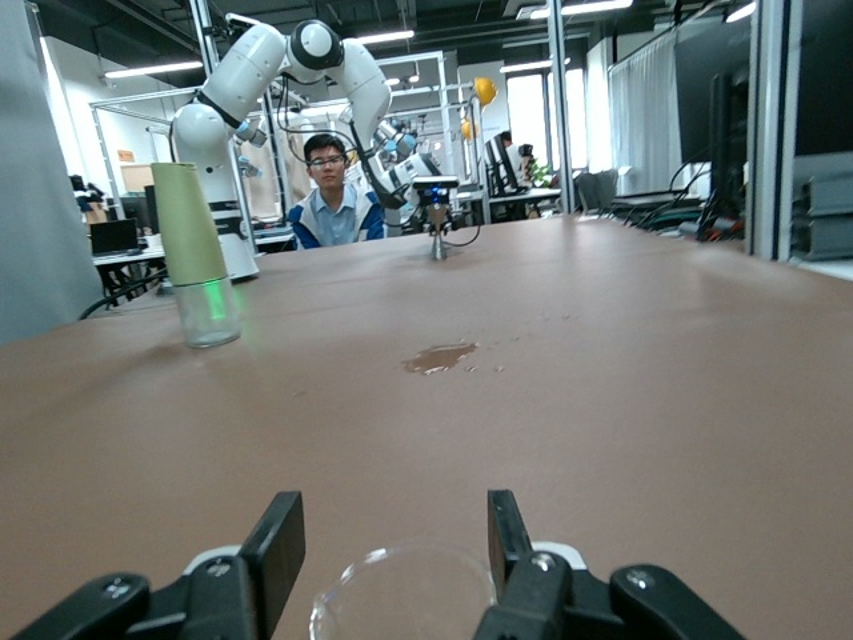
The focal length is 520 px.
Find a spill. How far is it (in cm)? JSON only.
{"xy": [431, 360], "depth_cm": 51.4}
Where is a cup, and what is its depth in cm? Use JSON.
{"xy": [413, 590], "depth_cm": 22.3}
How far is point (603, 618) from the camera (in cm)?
10.2
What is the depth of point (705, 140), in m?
1.30
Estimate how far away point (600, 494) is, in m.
0.27
